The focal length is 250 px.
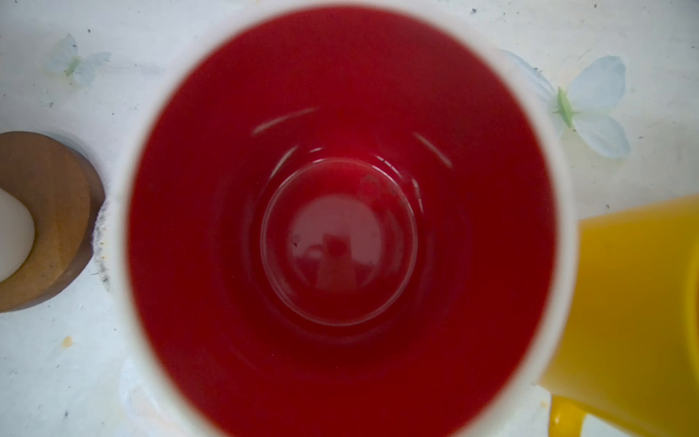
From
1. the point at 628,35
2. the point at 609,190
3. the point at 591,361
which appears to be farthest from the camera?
the point at 628,35

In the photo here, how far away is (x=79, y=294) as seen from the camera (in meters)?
0.158

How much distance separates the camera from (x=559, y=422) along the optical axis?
12.0 cm

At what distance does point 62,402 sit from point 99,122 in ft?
0.571

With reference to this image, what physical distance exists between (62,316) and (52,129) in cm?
12.4

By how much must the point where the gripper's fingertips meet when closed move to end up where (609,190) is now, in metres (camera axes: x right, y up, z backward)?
(0.191, 0.078, -0.080)

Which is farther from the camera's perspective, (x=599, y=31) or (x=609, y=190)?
(x=599, y=31)

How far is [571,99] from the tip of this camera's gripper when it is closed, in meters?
0.245

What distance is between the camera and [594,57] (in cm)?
19.2

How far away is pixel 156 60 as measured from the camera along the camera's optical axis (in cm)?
18.6

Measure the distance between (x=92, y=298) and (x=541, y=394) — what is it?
0.954ft

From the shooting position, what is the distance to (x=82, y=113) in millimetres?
178

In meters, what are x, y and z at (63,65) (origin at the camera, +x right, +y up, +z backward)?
(-0.209, 0.118, -0.185)

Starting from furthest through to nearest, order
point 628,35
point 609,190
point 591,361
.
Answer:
point 628,35 > point 609,190 > point 591,361

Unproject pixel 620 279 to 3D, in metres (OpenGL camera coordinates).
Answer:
(0.083, -0.013, -0.073)

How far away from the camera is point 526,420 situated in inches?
5.89

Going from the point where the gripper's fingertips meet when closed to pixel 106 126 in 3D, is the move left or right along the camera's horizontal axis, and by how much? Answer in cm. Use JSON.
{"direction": "left", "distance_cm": 16.9}

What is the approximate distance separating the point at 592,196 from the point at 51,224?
0.362 metres

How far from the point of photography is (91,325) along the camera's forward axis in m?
0.155

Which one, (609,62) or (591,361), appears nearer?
(591,361)

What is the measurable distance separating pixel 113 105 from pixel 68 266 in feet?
0.361

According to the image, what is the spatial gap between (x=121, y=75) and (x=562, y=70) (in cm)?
33.6

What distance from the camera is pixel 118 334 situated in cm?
15.4

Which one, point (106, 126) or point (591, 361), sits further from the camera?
point (106, 126)

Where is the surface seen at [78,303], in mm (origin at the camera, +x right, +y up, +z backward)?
(-170, -43, -157)

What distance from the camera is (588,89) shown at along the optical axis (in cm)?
18.7
